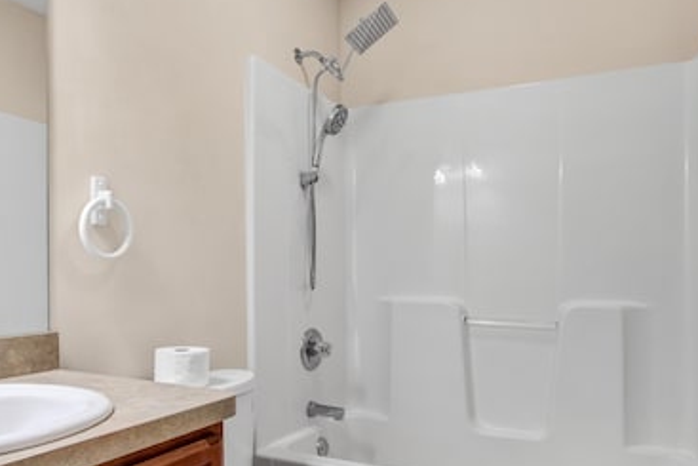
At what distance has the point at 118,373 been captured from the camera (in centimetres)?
152

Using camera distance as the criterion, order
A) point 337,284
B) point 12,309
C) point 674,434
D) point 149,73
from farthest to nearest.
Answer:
point 337,284
point 674,434
point 149,73
point 12,309

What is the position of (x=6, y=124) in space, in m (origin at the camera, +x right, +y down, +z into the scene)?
(-0.83, -0.26, 1.34)

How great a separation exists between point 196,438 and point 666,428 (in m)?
1.93

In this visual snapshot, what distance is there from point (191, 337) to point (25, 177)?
71 cm

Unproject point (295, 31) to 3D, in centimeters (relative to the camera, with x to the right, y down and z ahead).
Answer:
(-24, -87, 253)

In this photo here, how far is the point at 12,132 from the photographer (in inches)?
53.1

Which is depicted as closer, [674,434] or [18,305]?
[18,305]

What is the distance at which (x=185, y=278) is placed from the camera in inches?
70.8

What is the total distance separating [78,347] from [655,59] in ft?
7.68

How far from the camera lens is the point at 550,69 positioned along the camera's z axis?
2.48 m

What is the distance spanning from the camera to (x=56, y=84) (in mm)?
1447

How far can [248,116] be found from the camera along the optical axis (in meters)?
2.14

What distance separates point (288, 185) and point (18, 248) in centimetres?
118

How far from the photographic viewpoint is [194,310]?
1.83 metres

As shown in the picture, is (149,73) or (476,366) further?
(476,366)

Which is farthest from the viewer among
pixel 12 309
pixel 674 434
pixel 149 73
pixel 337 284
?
pixel 337 284

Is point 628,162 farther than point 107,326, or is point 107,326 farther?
point 628,162

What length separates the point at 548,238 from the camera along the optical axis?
2390 millimetres

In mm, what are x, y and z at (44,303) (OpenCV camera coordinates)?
(-772, 181, 1367)

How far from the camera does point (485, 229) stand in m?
2.50

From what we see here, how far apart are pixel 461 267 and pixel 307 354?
80 centimetres

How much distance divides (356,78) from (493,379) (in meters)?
1.59
